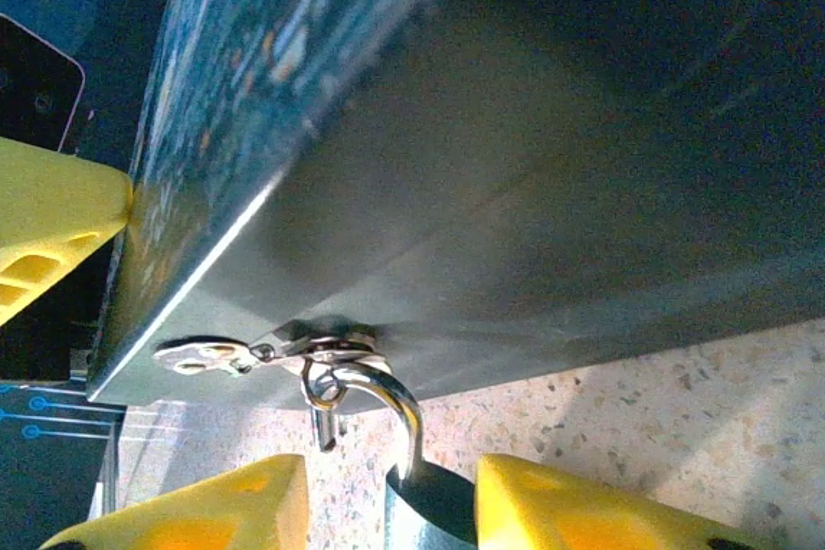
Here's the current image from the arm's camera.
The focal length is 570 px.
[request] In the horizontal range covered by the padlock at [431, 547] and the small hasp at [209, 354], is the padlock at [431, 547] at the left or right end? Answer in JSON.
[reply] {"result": "right"}
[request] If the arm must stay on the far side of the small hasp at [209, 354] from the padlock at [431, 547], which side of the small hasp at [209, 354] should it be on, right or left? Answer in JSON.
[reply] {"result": "left"}
